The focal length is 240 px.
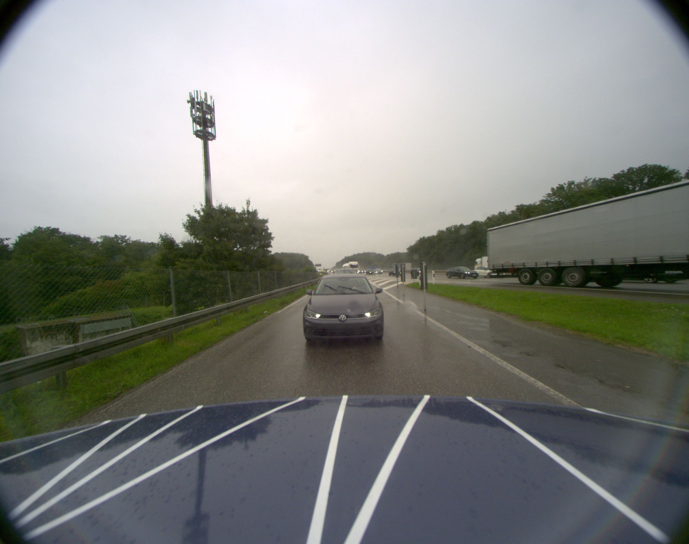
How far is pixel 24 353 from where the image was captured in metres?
24.4

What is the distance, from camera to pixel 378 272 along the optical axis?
7443cm

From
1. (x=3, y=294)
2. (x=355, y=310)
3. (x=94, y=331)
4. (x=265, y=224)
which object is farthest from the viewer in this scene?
(x=3, y=294)

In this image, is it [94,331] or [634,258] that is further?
[94,331]

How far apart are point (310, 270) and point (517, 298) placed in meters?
24.6

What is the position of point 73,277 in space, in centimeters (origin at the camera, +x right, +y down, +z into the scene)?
(-6338, 73, 5623)

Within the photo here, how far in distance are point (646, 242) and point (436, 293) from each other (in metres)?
8.23

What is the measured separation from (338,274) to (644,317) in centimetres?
1353

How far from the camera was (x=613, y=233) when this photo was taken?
10.6 metres

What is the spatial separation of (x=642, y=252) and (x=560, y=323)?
721 centimetres

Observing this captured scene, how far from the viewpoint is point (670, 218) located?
8909 mm

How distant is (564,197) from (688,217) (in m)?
77.0

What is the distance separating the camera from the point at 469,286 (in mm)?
16019

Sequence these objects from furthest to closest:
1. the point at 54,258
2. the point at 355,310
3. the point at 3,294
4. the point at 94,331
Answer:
the point at 54,258 > the point at 3,294 > the point at 94,331 > the point at 355,310

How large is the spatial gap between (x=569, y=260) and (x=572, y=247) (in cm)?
70

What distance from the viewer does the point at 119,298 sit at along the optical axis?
125 feet

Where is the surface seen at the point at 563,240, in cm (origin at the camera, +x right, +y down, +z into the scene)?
(1133, -178, 1260)

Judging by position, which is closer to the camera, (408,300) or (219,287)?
(408,300)

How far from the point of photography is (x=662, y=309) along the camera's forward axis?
6.39m

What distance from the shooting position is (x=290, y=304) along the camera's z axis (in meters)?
13.0

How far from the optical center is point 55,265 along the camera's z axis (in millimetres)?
54204

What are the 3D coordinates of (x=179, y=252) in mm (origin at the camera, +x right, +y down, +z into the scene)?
(-10077, -1352, 14690)
